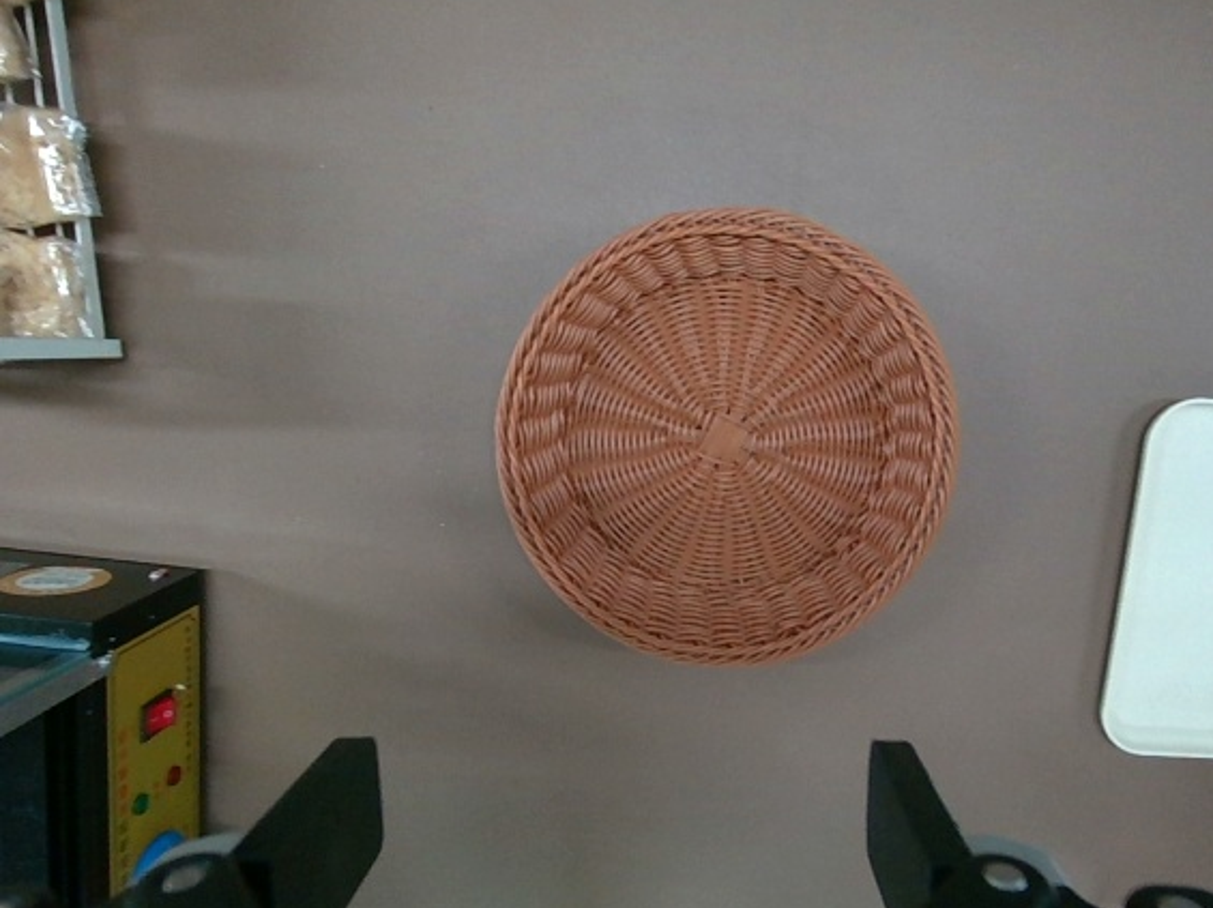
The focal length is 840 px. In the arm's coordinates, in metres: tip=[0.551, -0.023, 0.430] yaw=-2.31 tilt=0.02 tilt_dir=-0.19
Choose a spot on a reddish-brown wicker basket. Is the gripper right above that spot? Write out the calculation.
Reddish-brown wicker basket: at (726, 426)
Spot straight below the gripper: (678, 472)
Error right in the picture ≈ 0.033 m
Error up in the picture ≈ 0.032 m
Picture right, in the arm's axes = (cos(yaw), sin(yaw)) = (cos(-2.31), sin(-2.31)) = (-0.674, -0.739)
Picture up, in the arm's axes = (-sin(yaw), cos(yaw)) = (0.739, -0.674)
Move = error right × picture right + error up × picture up = 0.033 × (-0.674, -0.739) + 0.032 × (0.739, -0.674) = (0.001, -0.046) m
Target = tip + move = (0.551, -0.023) + (0.001, -0.046) = (0.552, -0.069) m
Distance to move = √(0.001² + (-0.046)²) = 0.046 m
Lined up (within 0.02 m)? 0.046 ≥ 0.02, so no
